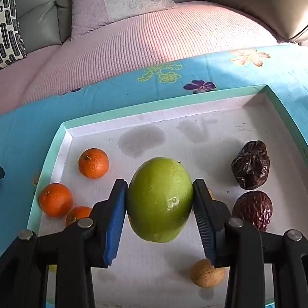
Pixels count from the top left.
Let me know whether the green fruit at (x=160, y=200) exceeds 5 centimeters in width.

no

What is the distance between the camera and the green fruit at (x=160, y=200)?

10.0 centimeters

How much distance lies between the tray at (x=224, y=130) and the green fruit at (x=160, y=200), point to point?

16.2 centimeters

